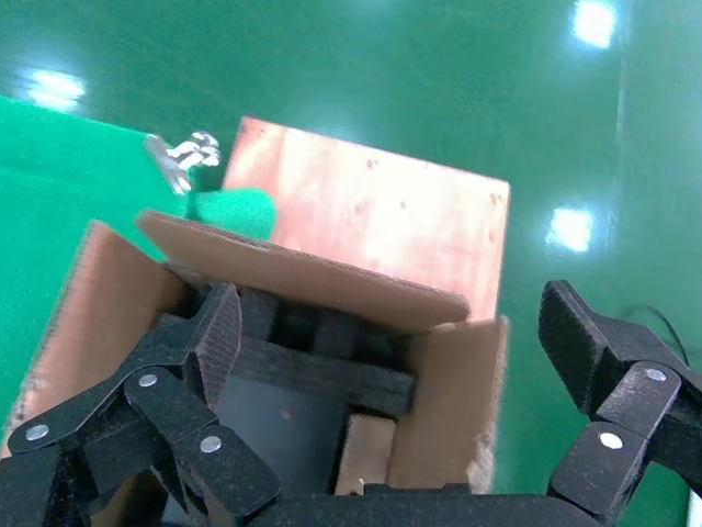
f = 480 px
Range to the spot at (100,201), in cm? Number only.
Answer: 50.1
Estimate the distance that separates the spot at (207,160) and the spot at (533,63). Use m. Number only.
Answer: 0.412
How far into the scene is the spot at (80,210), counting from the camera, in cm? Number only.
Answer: 49.8
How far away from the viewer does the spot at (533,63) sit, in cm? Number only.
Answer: 59.1
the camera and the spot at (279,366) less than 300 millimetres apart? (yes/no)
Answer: No
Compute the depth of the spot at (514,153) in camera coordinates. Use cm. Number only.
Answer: 56.9
